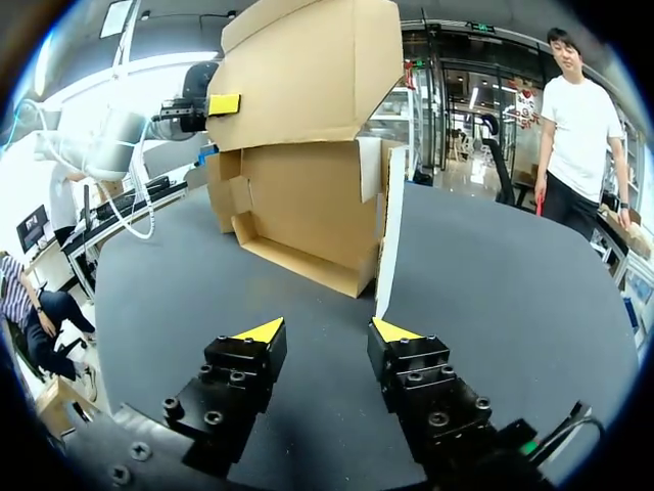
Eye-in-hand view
Assess if the spot at (x=453, y=146) is at a larger distance from the camera than the spot at (x=285, y=258).
Yes.
So how far away from us is the spot at (x=433, y=354) in this picture?
7.2 centimeters.
The box at (x=307, y=205) closer than 50 centimeters to the lens?
Yes.
How far back from the lens is the spot at (x=202, y=348)?
14.5 centimeters.
Which is the more faraway one, the spot at (x=230, y=247) or the spot at (x=462, y=191)?
The spot at (x=462, y=191).
